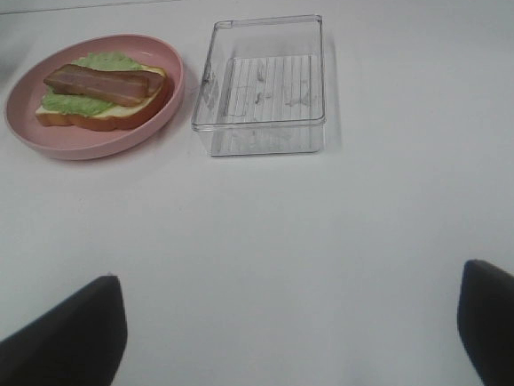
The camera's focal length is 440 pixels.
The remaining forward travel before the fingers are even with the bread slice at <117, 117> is 38.2 centimeters.
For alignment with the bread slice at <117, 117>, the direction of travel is left.
